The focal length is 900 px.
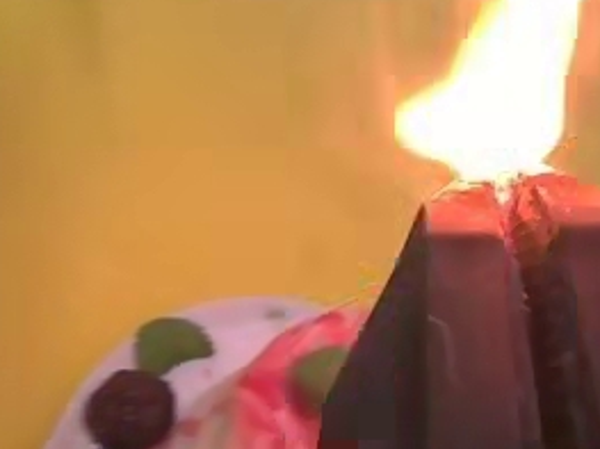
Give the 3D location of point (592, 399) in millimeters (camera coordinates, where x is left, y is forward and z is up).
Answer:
(-21, 64, -13)

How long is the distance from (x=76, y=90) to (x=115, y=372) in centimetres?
9.2

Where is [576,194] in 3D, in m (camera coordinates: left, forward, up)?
(-0.027, 0.086, 0.003)

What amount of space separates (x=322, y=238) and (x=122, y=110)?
0.074 m

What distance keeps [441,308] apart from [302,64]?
259 millimetres

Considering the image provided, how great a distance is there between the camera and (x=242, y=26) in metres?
0.318

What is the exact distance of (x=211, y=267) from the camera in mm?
269

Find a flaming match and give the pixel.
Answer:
(505, 162)

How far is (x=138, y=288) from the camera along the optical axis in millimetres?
256

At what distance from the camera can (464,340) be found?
68mm

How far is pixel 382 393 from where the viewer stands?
6.9 centimetres

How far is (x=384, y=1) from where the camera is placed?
0.359m

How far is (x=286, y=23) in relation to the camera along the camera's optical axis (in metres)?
0.328

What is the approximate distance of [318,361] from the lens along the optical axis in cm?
19.3
